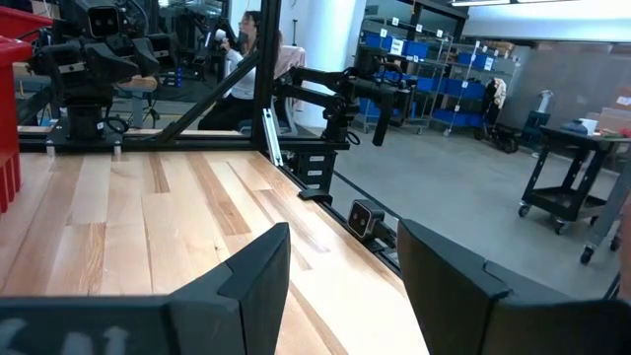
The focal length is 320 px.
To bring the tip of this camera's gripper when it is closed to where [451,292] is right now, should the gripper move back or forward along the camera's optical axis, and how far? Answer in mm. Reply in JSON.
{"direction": "back", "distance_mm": 37}

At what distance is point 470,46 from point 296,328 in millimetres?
5471

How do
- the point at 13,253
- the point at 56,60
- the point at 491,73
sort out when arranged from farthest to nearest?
the point at 491,73 → the point at 56,60 → the point at 13,253

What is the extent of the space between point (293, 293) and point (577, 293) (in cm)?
241.1

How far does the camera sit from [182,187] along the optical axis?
0.553 meters

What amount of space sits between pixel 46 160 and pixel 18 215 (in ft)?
0.706

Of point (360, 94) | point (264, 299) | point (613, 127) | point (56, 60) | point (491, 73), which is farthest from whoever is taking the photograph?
point (491, 73)

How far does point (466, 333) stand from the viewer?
0.067 m

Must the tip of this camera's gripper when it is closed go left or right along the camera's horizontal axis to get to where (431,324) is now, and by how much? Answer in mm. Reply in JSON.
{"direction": "right", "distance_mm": 19}

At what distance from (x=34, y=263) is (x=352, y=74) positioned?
30.29 inches

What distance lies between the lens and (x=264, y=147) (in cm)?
82.2

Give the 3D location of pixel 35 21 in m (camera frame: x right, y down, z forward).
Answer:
(-1.484, -0.838, 1.659)

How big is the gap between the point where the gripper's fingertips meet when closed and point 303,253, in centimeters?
32.7

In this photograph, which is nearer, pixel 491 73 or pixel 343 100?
pixel 343 100

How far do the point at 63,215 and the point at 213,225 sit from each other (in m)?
0.193

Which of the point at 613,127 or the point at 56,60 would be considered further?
the point at 613,127

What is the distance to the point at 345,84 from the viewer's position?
87.5 centimetres

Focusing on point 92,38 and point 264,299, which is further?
point 92,38

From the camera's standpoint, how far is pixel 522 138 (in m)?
4.755

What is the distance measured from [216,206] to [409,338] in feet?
1.109

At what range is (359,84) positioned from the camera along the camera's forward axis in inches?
33.99

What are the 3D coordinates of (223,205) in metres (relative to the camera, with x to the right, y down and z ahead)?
(-0.153, 0.039, 0.515)

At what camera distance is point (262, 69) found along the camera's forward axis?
76.3cm

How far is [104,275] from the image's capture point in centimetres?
33.0

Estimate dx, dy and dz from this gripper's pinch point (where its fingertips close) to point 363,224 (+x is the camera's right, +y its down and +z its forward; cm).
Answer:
(5.6, 4.4, 35.8)

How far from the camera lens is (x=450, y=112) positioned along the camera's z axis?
518.0 centimetres

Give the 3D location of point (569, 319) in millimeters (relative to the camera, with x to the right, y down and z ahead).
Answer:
(34, 19, 43)
